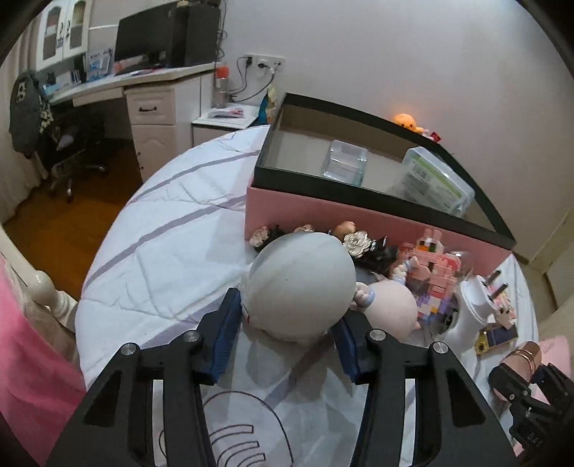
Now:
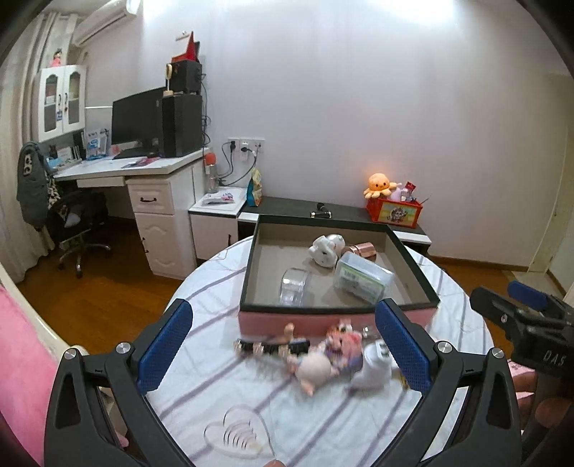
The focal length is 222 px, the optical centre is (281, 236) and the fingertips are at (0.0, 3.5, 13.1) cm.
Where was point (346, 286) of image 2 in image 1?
[411, 189]
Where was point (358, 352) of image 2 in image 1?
[451, 291]
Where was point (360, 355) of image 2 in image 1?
[452, 298]
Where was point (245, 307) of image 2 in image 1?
[263, 176]
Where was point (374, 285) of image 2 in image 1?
[449, 194]
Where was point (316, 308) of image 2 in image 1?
[395, 197]
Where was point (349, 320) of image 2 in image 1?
[439, 234]
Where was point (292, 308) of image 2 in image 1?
[356, 187]
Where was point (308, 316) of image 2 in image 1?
[378, 211]
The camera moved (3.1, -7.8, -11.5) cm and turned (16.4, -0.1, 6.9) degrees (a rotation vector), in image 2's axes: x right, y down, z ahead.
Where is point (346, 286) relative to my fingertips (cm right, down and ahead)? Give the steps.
In image 1: (411, 189)
Lens distortion: too large to triangulate
Estimated depth ≈ 32.1 cm
Right of the camera ≈ 9.8 cm
Down from the camera ≈ 7.5 cm
Offset = (right, down, depth) - fingertips = (9.8, 7.5, 32.1) - (0.0, 3.5, 13.1) = (9.8, 4.0, 19.0) cm
Would the fingertips close on that exact spot? no
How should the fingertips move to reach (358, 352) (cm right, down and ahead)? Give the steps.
In image 1: (451, 291)
Lens distortion: too large to triangulate
Estimated depth ≈ 20.9 cm
Right of the camera ≈ 8.4 cm
Down from the camera ≈ 12.7 cm
Offset = (right, down, depth) - fingertips = (8.4, 12.7, 20.9) - (0.0, 3.5, 13.1) = (8.4, 9.2, 7.8) cm
Would the fingertips close on that exact spot? no
